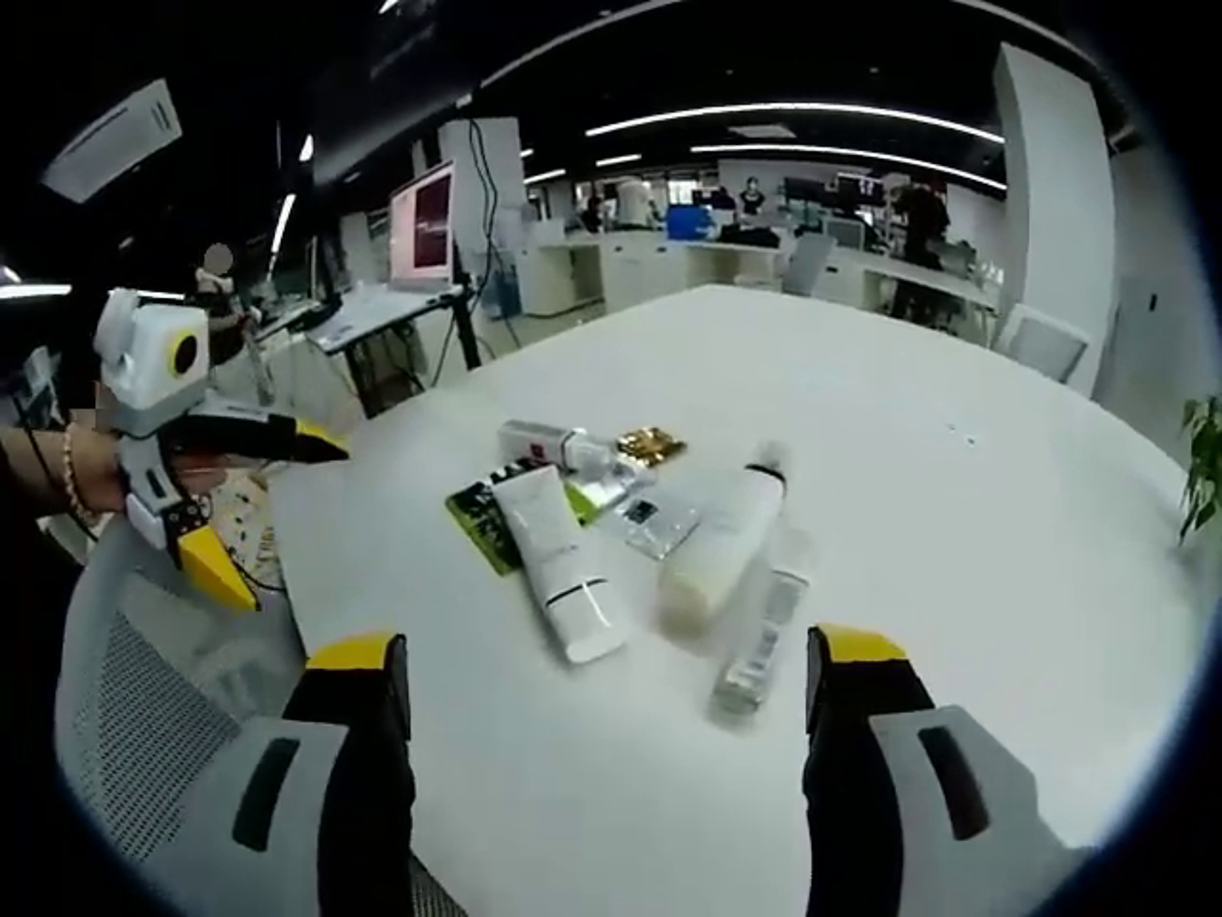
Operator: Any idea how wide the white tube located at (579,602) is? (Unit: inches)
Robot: 1.7 in
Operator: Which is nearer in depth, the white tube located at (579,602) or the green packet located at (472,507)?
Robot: The white tube
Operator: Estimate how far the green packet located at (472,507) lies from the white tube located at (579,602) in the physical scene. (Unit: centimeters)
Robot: 16.6 cm
